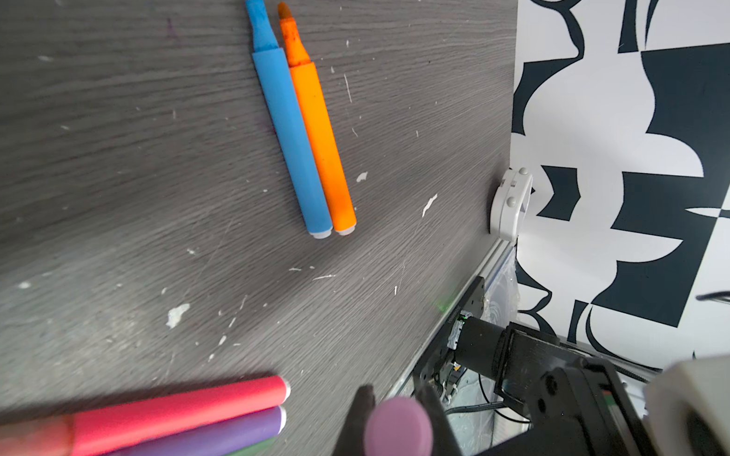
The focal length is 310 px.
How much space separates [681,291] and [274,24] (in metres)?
0.695

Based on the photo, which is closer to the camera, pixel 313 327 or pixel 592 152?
pixel 313 327

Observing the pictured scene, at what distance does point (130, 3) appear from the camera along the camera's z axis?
0.396ft

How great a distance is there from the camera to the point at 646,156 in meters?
0.446

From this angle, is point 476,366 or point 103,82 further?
point 476,366

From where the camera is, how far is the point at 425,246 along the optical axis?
32.8 cm

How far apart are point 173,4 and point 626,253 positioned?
676mm

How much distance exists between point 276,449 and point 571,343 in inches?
27.02

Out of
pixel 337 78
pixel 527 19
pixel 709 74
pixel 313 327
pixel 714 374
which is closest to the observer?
pixel 714 374

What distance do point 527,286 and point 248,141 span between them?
67.6 centimetres

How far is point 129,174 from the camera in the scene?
129 millimetres

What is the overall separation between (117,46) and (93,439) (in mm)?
134

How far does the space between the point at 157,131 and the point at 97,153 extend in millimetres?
21

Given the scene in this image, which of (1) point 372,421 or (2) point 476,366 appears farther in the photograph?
(2) point 476,366

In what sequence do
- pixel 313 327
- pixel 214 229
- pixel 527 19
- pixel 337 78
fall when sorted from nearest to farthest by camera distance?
pixel 214 229 < pixel 337 78 < pixel 313 327 < pixel 527 19

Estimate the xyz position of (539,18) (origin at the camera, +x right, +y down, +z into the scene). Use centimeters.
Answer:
(27.8, -31.1, 47.0)

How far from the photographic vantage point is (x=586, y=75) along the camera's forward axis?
45.8cm

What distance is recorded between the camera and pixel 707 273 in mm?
451

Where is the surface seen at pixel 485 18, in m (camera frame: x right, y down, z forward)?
(0.141, -0.229, 0.352)

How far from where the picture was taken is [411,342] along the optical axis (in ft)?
1.106

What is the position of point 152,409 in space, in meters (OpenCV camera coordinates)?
(-0.089, 0.071, 0.140)

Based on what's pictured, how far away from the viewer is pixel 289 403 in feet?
0.706

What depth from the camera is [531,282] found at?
2.155 feet
